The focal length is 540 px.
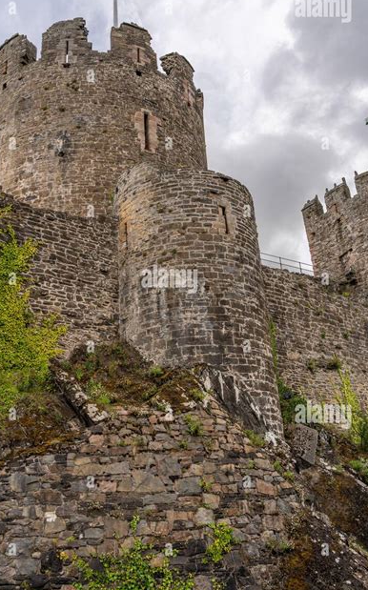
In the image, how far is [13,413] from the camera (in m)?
8.74

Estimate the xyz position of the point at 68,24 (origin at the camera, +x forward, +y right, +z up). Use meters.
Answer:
(20.89, -4.50, 10.51)

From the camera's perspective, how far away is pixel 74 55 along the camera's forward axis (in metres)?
20.2

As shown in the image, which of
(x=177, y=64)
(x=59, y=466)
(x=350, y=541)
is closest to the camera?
(x=59, y=466)

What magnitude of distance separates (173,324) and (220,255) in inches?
85.3

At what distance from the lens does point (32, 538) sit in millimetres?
7300

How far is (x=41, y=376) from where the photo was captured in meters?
10.6

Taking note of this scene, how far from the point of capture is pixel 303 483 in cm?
1092

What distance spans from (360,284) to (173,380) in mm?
13888

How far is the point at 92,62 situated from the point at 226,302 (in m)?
12.6

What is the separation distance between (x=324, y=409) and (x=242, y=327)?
19.3 feet

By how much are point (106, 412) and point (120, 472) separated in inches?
41.3

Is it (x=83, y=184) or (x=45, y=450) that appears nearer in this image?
(x=45, y=450)

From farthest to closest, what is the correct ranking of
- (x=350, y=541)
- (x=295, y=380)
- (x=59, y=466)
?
(x=295, y=380), (x=350, y=541), (x=59, y=466)

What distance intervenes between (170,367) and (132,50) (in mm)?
14803

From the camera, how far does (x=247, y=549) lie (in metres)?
8.36

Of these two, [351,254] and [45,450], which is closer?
[45,450]

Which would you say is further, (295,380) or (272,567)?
(295,380)

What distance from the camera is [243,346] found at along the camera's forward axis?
39.0 ft

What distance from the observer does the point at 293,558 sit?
28.2 ft

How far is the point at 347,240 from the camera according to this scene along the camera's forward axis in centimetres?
2332

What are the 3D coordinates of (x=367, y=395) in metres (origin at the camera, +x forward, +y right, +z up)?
(18.37, 6.24, -3.41)

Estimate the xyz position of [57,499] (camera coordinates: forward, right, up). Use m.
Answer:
(7.70, -1.84, -2.98)
